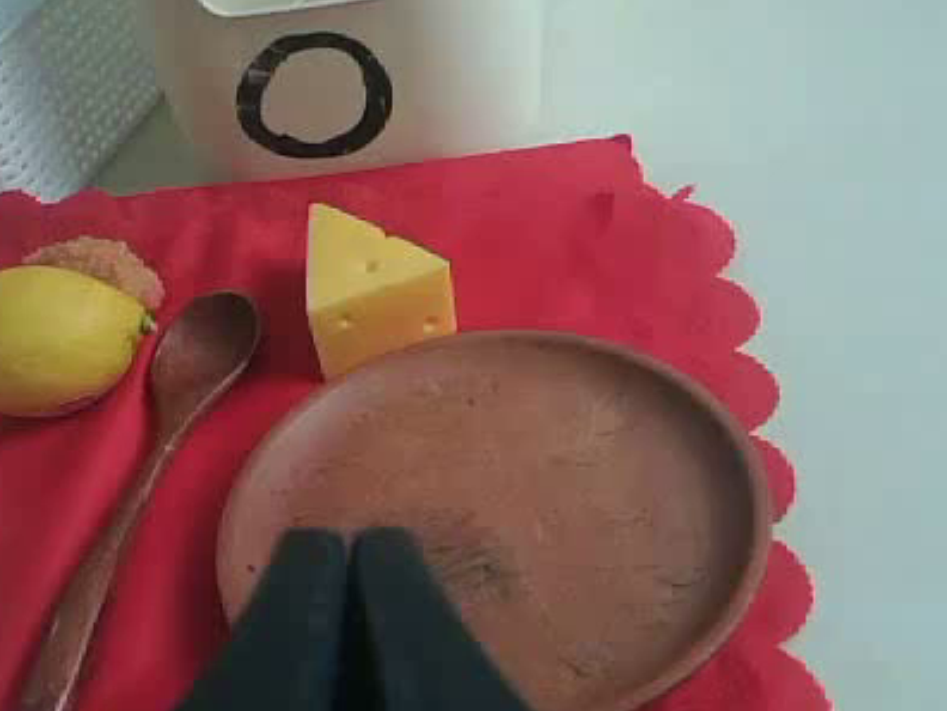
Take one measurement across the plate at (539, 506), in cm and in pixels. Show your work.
Real size ≈ 14.7 cm
Edges: (273, 431), (750, 595)
Size in pixels = √((750 − 273)² + (595 − 431)²) = 504 px
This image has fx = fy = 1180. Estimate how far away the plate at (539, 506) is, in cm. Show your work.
Depth = focal length × real size / size in pixels = 1180 × 14.7 / 504 = 34.4 cm
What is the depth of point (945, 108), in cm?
46.8
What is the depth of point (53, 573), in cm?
35.6
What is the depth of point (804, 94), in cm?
49.7
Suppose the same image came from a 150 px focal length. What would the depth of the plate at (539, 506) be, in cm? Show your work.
Depth = focal length × real size / size in pixels = 150 × 14.7 / 504 = 4.4 cm
